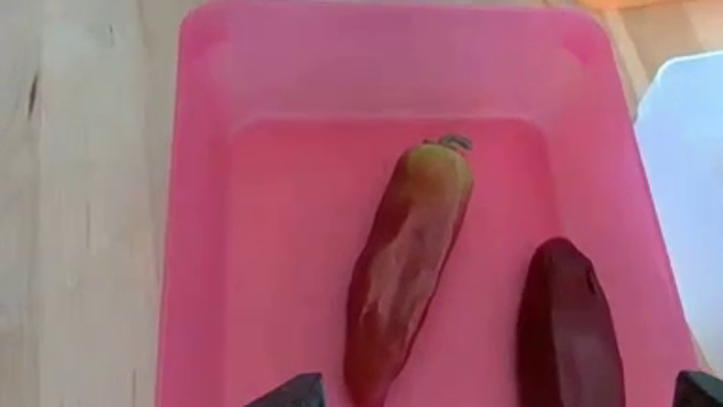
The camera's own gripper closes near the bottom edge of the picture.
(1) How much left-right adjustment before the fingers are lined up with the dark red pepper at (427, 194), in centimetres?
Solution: 1.7 cm to the left
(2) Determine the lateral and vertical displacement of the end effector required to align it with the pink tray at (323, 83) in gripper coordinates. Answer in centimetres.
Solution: 6.8 cm to the left / 4.9 cm up
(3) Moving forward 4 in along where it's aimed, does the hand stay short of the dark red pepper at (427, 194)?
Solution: yes
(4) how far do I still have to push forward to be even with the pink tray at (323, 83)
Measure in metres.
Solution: approx. 0.217 m
